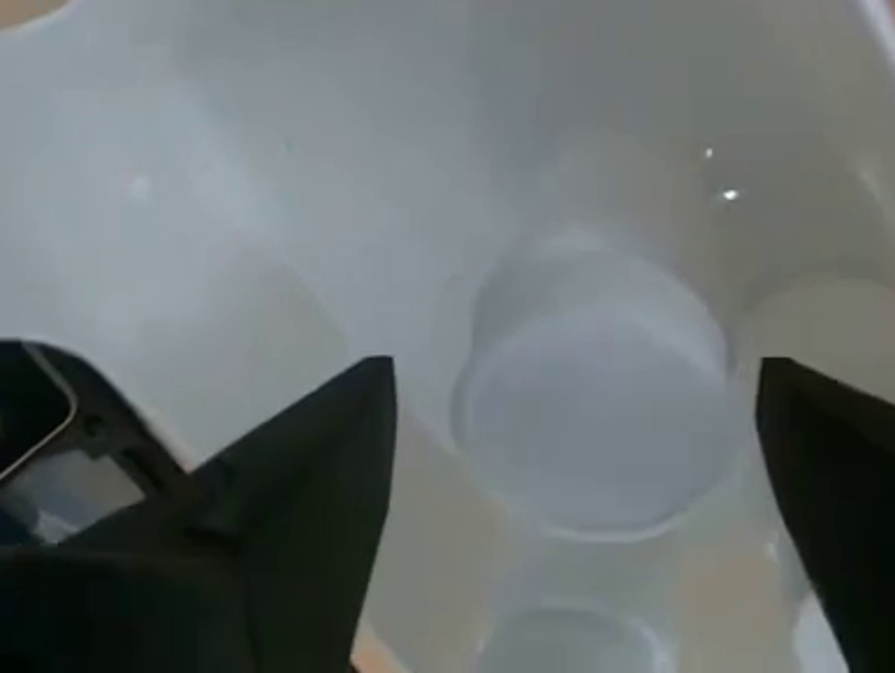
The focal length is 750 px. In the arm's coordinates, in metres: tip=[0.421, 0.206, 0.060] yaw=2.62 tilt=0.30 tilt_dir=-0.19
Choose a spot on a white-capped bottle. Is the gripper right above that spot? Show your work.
White-capped bottle: pixel (592, 381)
Going straight down, the gripper lands at: (587, 386)
Error right in the image ≈ 0.002 m
Error up in the image ≈ 0.010 m
Image right, in the arm's axes = (cos(yaw), sin(yaw)) = (cos(2.62), sin(2.62)) = (-0.867, 0.498)
Image up, in the arm's axes = (-sin(yaw), cos(yaw)) = (-0.498, -0.867)
Move = error right × image right + error up × image up = 0.002 × (-0.867, 0.498) + 0.010 × (-0.498, -0.867) = (-0.007, -0.008) m
New position = tip + move = (0.421, 0.206) + (-0.007, -0.008) = (0.414, 0.198) m
Distance to move = √((-0.007)² + (-0.008)²) = 0.011 m
Lined up (within 0.02 m)? 0.011 < 0.02, so yes
